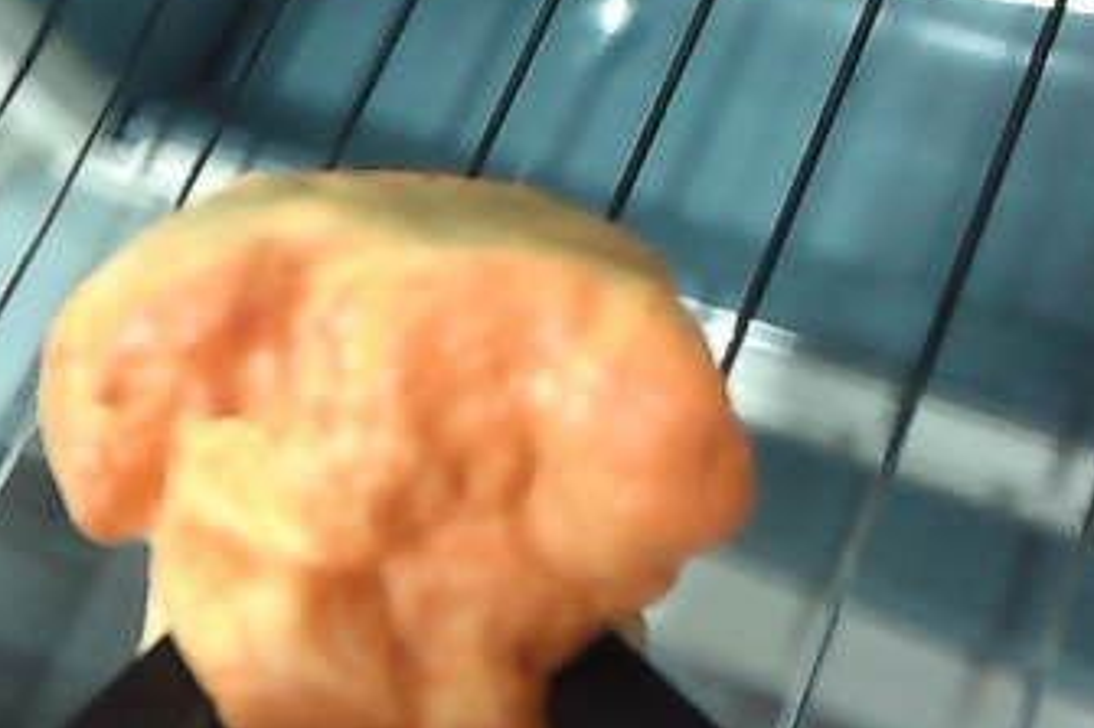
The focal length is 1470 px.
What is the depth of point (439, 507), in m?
0.088
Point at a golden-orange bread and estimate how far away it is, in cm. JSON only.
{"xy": [406, 412], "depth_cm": 8.7}
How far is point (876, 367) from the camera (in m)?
0.227
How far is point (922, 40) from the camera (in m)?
0.259
